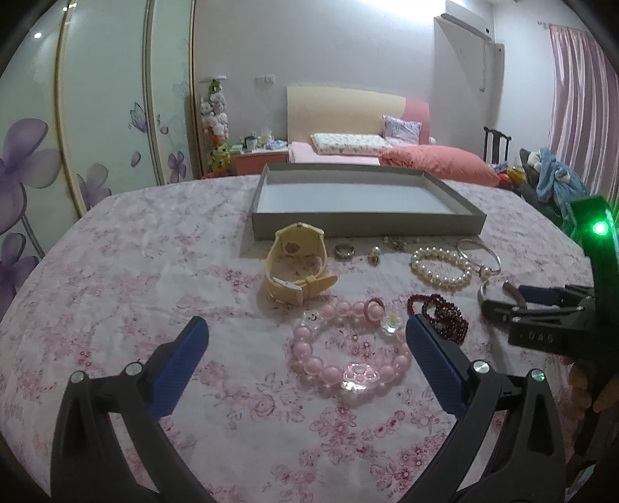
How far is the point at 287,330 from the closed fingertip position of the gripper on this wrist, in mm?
49

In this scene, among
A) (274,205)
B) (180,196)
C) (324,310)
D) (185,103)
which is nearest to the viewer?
(324,310)

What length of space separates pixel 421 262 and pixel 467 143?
9.792 feet

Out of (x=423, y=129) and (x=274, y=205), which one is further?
(x=423, y=129)

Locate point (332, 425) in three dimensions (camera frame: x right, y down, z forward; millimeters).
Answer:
(14, 102, 113)

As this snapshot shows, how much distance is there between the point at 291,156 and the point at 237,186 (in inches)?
58.90

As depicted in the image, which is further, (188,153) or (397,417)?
(188,153)

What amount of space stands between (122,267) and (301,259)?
21.6cm

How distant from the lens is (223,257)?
0.789 feet

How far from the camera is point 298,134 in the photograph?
6.520 feet

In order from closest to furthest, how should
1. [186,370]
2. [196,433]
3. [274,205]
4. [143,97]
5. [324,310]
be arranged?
[186,370] < [196,433] < [324,310] < [274,205] < [143,97]

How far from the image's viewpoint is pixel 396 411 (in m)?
0.117

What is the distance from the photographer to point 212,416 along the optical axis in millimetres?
112

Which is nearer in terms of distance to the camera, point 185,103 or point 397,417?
point 397,417

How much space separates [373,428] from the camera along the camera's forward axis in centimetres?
10.9

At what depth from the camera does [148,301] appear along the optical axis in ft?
0.599

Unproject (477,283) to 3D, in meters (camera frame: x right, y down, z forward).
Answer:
(0.184, 0.034, 0.211)

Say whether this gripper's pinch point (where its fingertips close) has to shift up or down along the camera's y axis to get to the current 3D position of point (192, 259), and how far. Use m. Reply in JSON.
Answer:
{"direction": "up", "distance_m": 0.028}

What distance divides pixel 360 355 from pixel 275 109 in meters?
2.240

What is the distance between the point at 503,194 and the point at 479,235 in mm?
382

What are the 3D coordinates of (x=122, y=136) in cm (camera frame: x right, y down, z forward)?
(-96.8, -60.0, 83.4)

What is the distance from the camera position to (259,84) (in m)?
1.718

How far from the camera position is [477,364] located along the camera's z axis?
0.061m

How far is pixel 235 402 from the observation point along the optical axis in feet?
0.400

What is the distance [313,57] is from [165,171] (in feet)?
5.302

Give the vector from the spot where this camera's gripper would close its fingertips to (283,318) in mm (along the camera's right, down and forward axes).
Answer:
(-19, 17, 49)

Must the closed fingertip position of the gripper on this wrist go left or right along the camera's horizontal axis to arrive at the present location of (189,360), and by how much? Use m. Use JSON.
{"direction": "left", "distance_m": 0.048}
